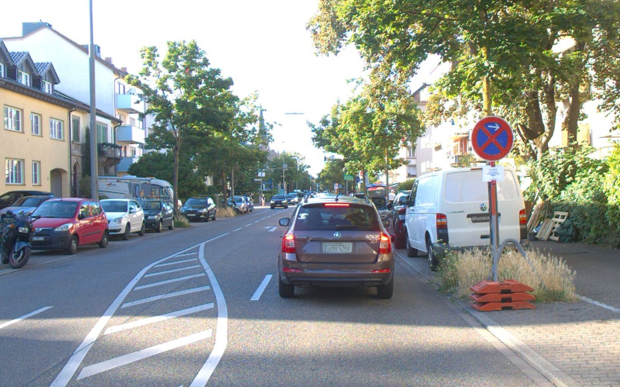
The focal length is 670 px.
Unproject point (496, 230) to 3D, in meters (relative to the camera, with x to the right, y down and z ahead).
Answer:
(3.04, 0.58, 10.78)

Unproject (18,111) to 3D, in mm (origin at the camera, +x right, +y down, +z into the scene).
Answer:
(-17944, -4805, 41956)

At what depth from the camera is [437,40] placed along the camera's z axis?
12.2 meters

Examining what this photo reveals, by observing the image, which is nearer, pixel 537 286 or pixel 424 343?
pixel 424 343

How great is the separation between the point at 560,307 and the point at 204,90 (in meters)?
28.4

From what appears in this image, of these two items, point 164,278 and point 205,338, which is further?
point 164,278

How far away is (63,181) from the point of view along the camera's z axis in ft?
162

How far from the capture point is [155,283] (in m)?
11.9

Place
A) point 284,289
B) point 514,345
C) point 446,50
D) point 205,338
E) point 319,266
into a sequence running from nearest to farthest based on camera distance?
1. point 514,345
2. point 205,338
3. point 319,266
4. point 284,289
5. point 446,50

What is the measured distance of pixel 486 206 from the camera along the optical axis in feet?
42.0

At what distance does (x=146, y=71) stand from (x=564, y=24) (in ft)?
88.8

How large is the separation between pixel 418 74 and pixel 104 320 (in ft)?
53.9

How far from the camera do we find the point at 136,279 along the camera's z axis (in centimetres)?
1275

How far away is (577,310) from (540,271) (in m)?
1.09

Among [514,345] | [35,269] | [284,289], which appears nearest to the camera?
[514,345]

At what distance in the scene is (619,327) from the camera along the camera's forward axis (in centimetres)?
739

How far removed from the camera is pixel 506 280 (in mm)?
9644

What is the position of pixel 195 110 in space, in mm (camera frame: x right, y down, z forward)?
(-5648, -3908, 33196)

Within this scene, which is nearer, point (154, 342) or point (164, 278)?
point (154, 342)

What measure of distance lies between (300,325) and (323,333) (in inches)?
21.6

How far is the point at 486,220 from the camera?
40.6ft

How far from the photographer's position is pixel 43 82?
4741cm

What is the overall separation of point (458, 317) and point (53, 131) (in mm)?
43906
